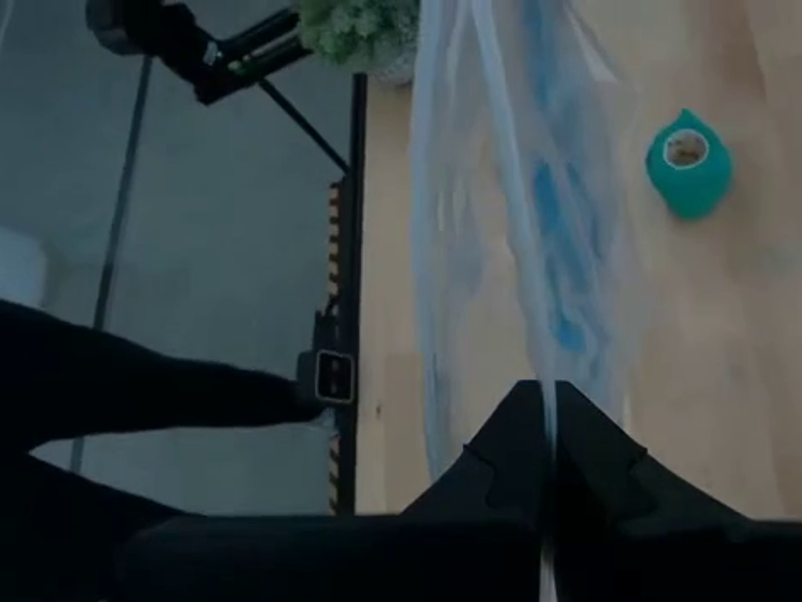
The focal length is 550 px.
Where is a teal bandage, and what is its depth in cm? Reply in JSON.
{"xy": [690, 167], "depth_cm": 36.3}
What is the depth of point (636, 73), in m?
0.470
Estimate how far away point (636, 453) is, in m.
0.072
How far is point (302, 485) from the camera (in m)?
1.463
